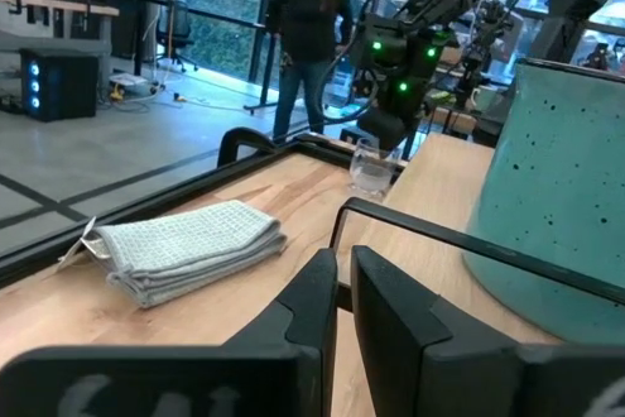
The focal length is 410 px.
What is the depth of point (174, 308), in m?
0.35
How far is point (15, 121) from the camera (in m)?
2.98
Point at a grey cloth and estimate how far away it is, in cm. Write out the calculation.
Location: (177, 252)
Edges: (109, 270), (283, 235)
Span in pixels = √((283 - 109)² + (270 - 235)²) = 177 px
Actual span ≈ 17.8 cm
Distance from the camera = focal length × actual span / span in pixels = 410 × 17.8 / 177 = 41.2 cm
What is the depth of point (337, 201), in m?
0.64
